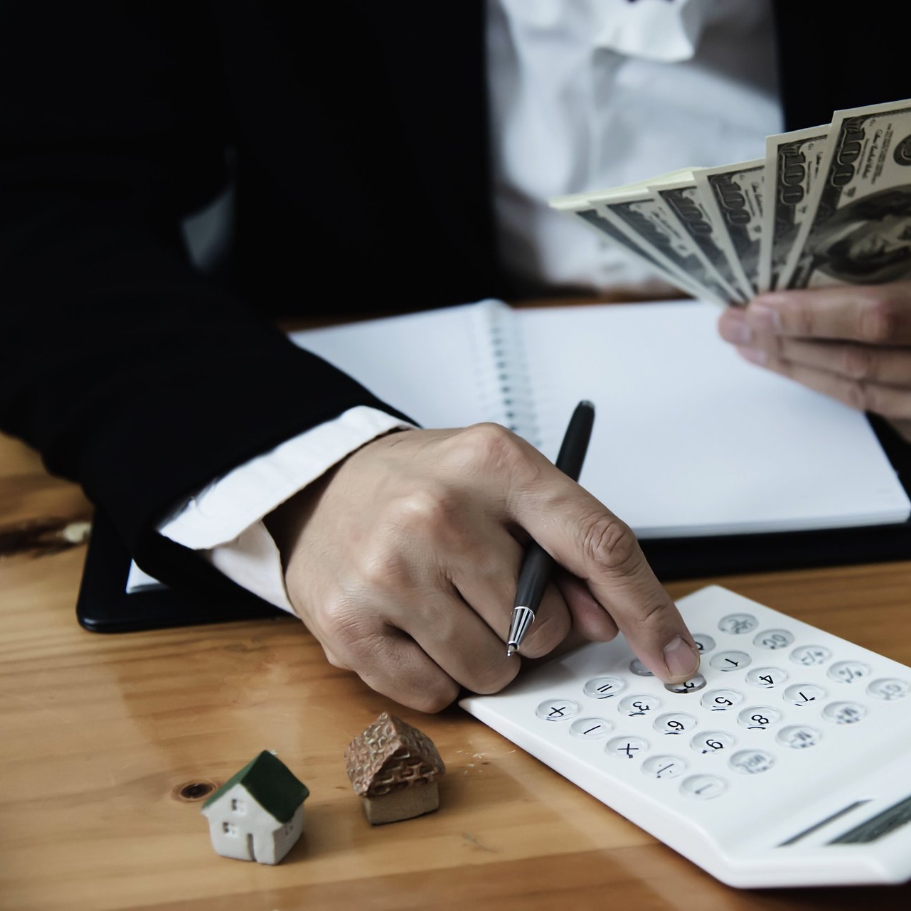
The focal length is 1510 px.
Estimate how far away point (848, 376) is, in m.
0.519
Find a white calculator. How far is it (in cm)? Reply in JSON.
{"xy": [794, 750], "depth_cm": 37.2}
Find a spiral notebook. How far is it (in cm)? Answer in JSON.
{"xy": [648, 410], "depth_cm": 52.8}
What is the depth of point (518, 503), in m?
0.403
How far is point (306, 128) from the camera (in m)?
0.636
